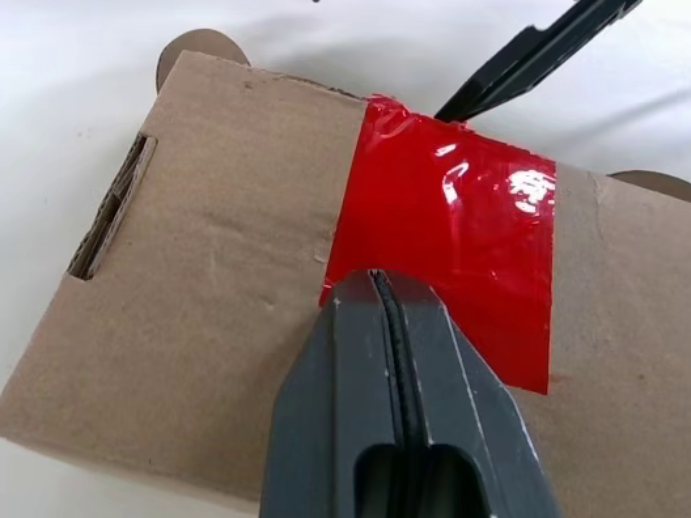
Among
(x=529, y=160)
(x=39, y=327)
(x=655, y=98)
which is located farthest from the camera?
(x=655, y=98)

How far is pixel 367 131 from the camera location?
121 millimetres

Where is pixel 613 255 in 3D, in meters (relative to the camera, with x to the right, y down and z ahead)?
(0.064, -0.001, 0.122)

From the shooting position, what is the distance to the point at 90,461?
83mm

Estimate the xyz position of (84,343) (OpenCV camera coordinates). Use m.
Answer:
(-0.046, 0.015, 0.091)

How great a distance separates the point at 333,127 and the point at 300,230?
28 millimetres

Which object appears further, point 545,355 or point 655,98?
point 655,98

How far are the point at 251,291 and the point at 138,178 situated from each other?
0.118ft

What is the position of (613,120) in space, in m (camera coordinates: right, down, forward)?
(0.100, -0.052, 0.191)

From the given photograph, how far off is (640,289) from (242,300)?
0.090 meters

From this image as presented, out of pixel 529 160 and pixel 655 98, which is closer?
pixel 529 160

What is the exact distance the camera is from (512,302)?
0.360ft

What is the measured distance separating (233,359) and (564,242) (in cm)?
8.0

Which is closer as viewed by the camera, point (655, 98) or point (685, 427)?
point (685, 427)

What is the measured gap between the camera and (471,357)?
2.69 inches

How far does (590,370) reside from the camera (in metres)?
0.108

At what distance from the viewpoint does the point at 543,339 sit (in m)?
0.108

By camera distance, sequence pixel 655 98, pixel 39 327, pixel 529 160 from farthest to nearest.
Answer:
pixel 655 98 > pixel 529 160 > pixel 39 327

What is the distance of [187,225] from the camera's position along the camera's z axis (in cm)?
10.6

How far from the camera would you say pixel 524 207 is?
4.82 inches

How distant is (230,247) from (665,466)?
98 mm

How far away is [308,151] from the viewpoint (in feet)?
0.384

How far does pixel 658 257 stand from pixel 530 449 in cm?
8.8
